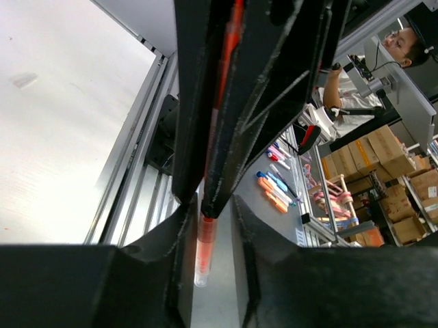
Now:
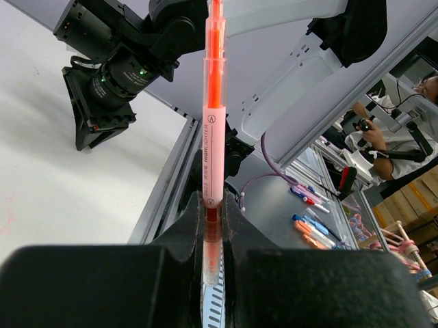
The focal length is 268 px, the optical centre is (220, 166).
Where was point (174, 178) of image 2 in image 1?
[139, 126]
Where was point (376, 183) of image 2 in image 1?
[333, 139]
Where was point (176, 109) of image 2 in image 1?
[143, 41]
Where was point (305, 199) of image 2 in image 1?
[270, 155]
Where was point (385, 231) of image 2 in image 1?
[329, 183]
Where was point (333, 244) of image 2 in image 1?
[290, 201]
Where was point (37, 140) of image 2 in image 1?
out of view
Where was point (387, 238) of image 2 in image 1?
[329, 188]
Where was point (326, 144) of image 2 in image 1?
hidden
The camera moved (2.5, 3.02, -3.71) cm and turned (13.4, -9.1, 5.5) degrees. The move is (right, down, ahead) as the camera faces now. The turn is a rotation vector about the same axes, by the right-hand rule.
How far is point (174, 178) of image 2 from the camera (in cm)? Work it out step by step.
Match in image 1: (139, 126)
Lens distortion: small
Without the rotation = (139, 126) rotated by (-13.4, 9.1, -5.5) degrees = (184, 195)
Parallax in y = 195 - 178 = 17 px
Pixels from centre = 195 - 166 = 29 px
Depth = (focal length × move down - pixels from centre × move ahead) / parallax = (268 × 3.02 - 29 × (-3.71)) / 17 = (809.36 - (-107.59)) / 17 = 916.95 / 17 = 53.9 cm
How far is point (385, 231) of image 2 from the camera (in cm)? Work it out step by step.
Match in image 1: (329, 183)
Lens distortion: small
Without the rotation = (329, 183) rotated by (-13.4, 9.1, -5.5) degrees = (393, 238)
Parallax in x = 393 - 385 = 8 px, too small to triangulate
Depth ≈ 213.2 cm
